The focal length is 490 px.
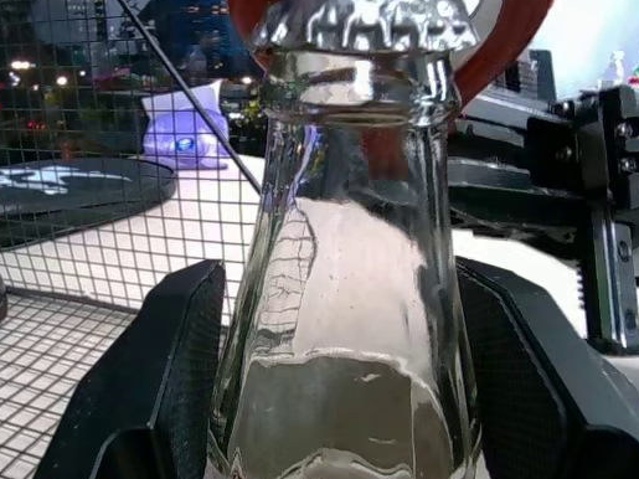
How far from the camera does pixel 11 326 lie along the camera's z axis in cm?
29.9

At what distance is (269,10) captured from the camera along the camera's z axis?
0.075m

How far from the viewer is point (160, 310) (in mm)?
79

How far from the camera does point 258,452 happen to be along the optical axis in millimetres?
77

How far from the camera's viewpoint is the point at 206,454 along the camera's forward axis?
0.271ft

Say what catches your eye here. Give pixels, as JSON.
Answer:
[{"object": "crimped metal cap", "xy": [365, 19]}]

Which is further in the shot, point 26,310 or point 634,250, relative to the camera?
point 26,310

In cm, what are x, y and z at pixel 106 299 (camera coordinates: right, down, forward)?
(-15.2, 4.3, 33.9)

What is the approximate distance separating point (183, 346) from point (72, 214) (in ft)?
1.401

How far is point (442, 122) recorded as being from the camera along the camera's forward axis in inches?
3.11

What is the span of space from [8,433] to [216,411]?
196 mm

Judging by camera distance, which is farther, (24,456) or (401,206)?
(24,456)

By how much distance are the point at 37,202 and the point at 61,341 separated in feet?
0.638

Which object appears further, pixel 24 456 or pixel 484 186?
pixel 24 456

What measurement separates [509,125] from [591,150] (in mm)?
24

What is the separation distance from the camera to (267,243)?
0.268ft

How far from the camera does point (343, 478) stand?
7.5 centimetres

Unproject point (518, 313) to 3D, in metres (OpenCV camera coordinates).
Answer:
(0.031, 0.012, 0.078)
